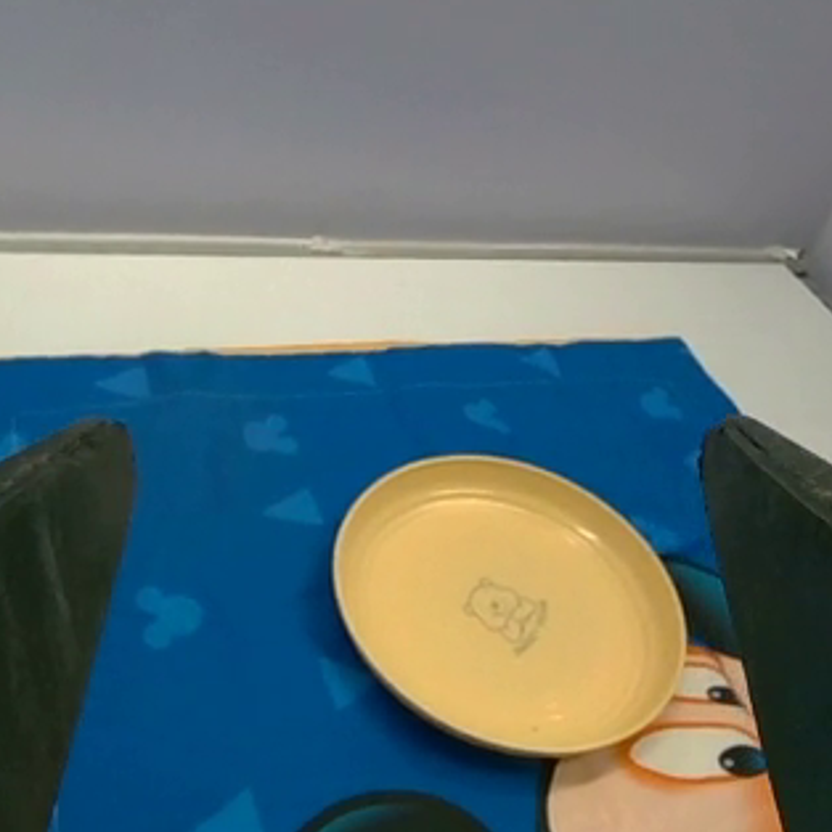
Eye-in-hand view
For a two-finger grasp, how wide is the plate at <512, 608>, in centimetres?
19.8
